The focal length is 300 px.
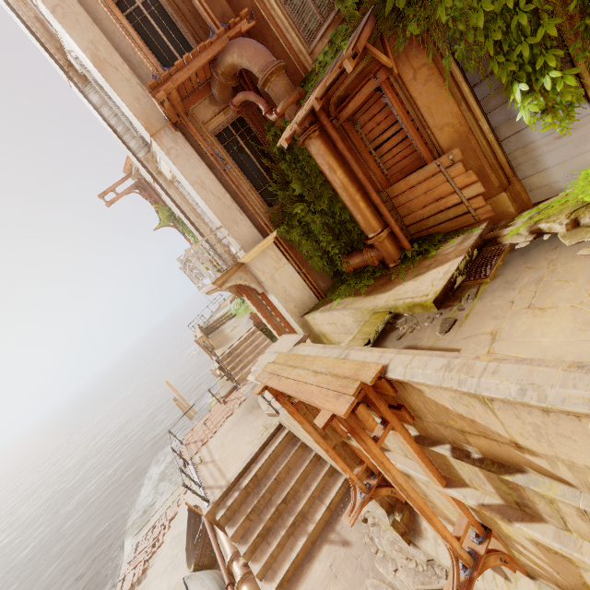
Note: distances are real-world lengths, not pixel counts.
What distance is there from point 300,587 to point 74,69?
15148mm

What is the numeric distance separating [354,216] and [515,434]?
19.0ft

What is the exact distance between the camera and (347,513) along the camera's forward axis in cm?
474

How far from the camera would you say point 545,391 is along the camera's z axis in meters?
1.67

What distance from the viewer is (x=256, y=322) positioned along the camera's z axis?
16.9 m

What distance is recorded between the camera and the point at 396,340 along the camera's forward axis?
5031mm

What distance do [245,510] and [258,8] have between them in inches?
472

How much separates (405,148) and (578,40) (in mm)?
2896

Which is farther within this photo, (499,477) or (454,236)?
(454,236)

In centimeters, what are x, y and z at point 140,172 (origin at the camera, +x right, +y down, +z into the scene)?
(-1085, -859, 2073)

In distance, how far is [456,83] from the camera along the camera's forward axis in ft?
17.3

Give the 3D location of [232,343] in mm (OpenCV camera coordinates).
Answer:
(-3530, 2745, 16734)

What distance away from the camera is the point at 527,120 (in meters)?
4.53

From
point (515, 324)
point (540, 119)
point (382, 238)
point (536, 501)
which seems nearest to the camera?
point (536, 501)

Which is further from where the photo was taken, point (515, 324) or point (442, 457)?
point (515, 324)

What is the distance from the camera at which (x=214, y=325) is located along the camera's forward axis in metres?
25.0

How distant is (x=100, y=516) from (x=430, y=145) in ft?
139

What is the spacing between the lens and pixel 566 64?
4.38m

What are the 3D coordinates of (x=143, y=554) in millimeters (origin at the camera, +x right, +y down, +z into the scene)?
(-8940, 15298, 17391)

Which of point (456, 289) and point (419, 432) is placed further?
point (456, 289)

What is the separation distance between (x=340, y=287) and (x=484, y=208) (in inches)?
151

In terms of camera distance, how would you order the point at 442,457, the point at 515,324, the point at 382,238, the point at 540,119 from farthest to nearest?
1. the point at 382,238
2. the point at 540,119
3. the point at 515,324
4. the point at 442,457

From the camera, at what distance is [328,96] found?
6574 mm
